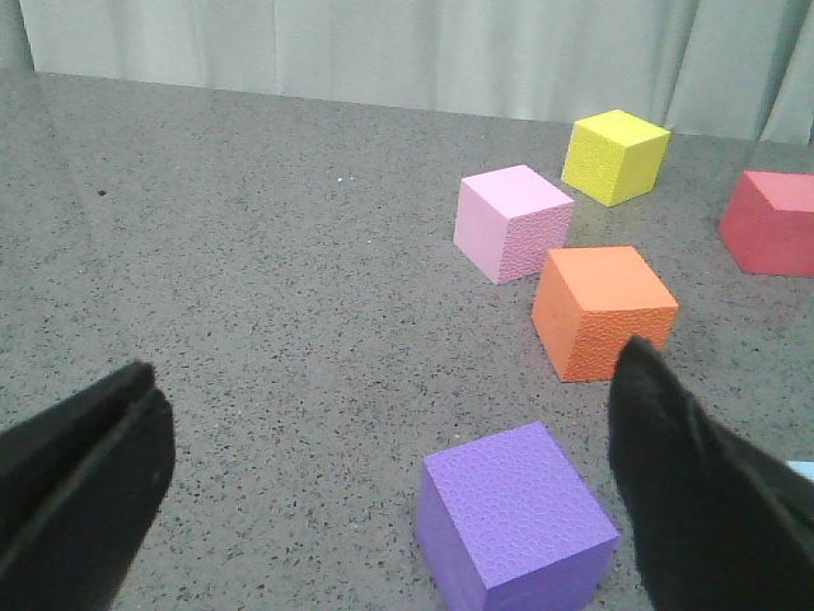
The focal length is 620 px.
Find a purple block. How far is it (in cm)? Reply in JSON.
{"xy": [515, 537], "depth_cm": 24.3}
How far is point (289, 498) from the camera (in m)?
0.32
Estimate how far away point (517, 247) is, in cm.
45.3
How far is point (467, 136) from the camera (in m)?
0.68
